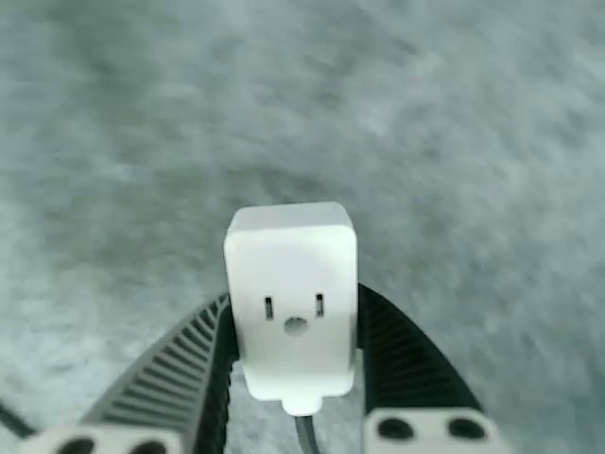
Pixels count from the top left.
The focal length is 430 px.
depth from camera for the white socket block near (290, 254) 0.101 m
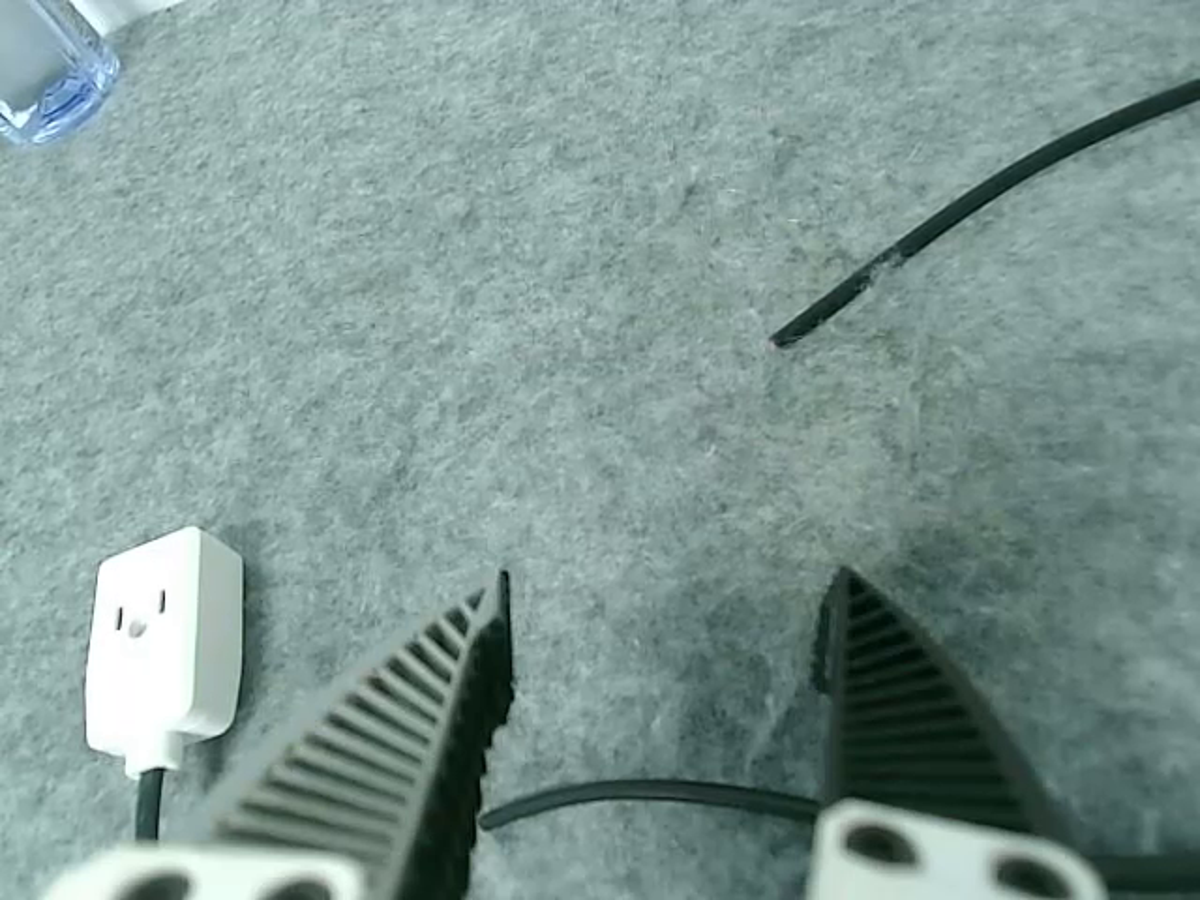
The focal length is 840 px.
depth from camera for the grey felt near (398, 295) 0.255 m
